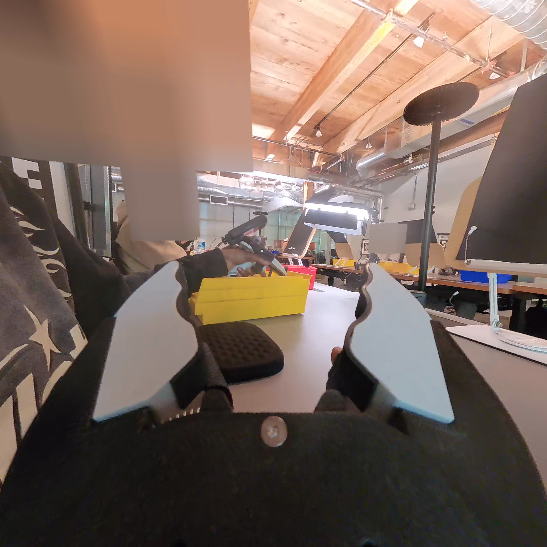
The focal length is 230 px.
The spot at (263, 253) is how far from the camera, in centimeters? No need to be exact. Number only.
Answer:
57
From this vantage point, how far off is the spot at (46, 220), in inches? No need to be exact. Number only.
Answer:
11
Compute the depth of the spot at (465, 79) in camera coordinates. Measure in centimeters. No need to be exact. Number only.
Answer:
322
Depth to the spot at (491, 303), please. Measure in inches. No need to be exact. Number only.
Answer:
21
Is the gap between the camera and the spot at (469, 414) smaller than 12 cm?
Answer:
yes
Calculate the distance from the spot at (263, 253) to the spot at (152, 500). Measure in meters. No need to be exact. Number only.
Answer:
0.54
